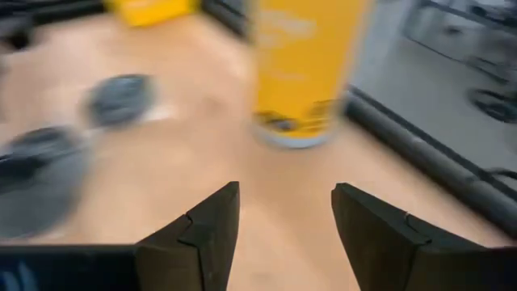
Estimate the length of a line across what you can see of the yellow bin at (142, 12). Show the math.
True size ≈ 12.7 cm
Edge pixels: (118, 13), (187, 13)
Size in pixels = 187 - 118 = 69 px
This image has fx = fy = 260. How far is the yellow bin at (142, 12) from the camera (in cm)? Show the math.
Depth = focal length · true size / size in pixels = 260 · 12.7 / 69 = 47.9 cm
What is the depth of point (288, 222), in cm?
24.7
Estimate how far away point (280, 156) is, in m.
0.297
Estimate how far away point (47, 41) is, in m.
0.445
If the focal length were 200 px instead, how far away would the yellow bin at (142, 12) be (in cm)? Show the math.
Depth = focal length · true size / size in pixels = 200 · 12.7 / 69 = 36.8 cm
